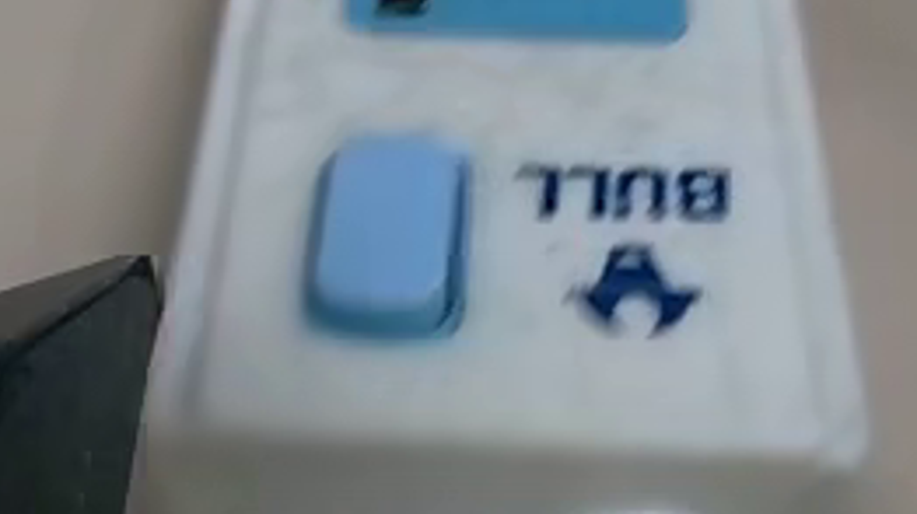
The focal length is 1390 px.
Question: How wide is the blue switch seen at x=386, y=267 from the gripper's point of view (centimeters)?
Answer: 1.2 cm

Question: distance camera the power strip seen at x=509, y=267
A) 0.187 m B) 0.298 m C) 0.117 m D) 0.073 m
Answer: C)

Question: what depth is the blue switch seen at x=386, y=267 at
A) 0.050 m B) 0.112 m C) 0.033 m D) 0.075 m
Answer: B)

